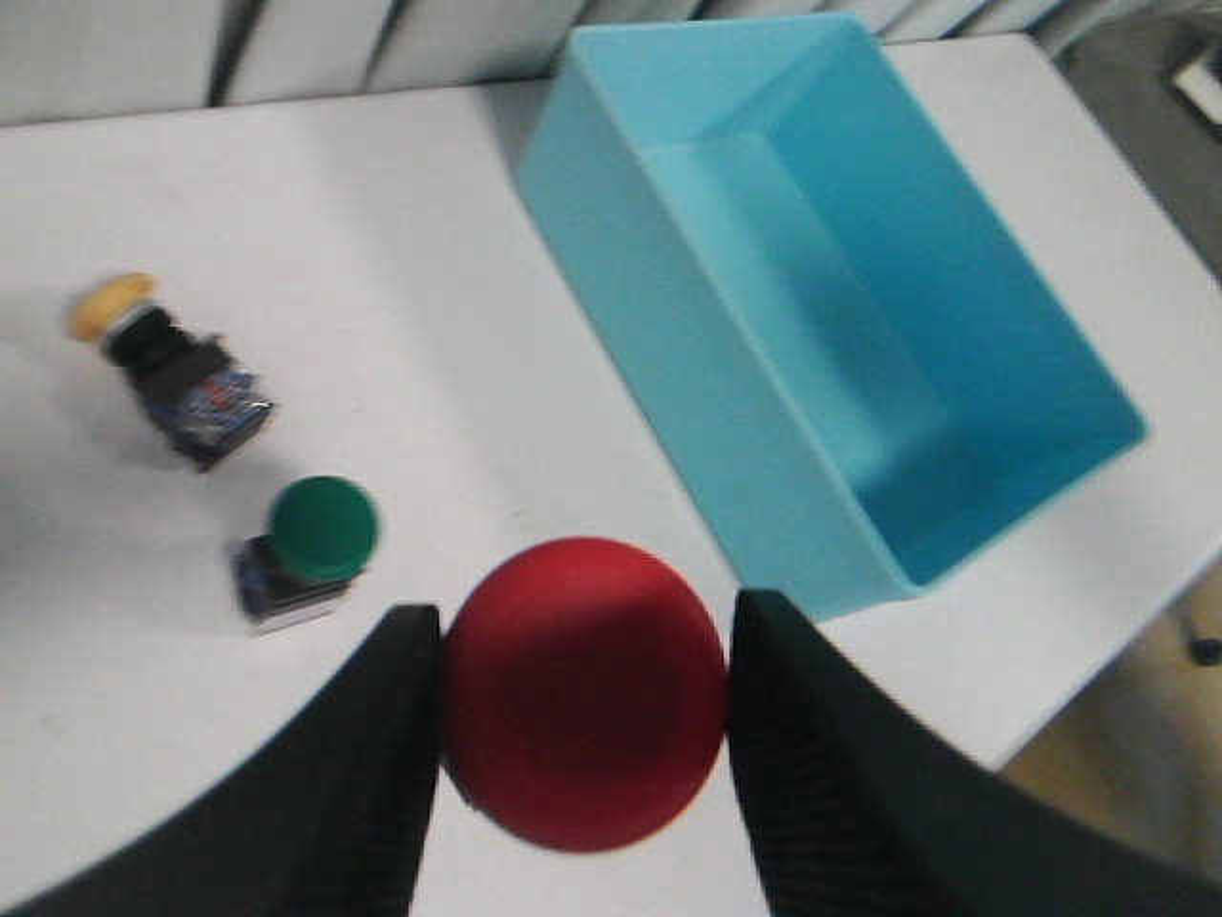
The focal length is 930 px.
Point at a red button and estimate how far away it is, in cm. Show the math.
Location: (585, 694)
Opposite edges: (584, 537), (584, 853)
Apparent size = 853 − 537 = 316 px
Real size ≈ 3.7 cm
Depth = focal length × real size ÷ apparent size = 930 × 3.7 ÷ 316 = 10.9 cm
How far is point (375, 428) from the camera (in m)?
0.432
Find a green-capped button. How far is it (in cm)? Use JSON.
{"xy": [317, 545], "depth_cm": 32.0}
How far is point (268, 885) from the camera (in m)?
0.064
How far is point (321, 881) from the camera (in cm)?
6.9
